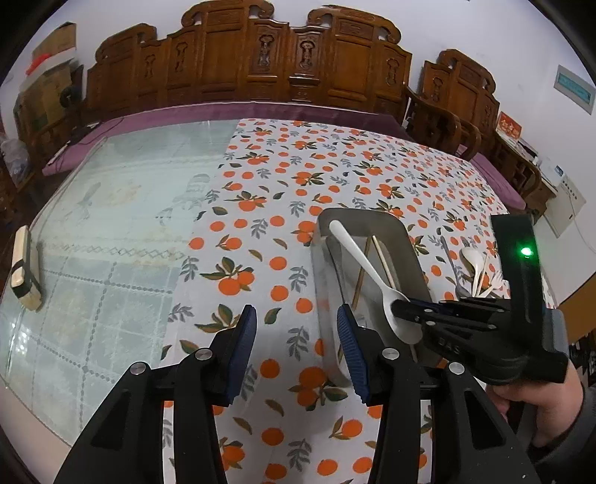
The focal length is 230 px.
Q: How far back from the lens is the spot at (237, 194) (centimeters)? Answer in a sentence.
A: That's 36.5 centimetres.
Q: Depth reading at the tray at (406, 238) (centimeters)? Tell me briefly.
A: 27.6 centimetres.
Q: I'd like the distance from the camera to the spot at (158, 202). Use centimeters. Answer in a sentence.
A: The spot at (158, 202) sits about 34.4 centimetres away.
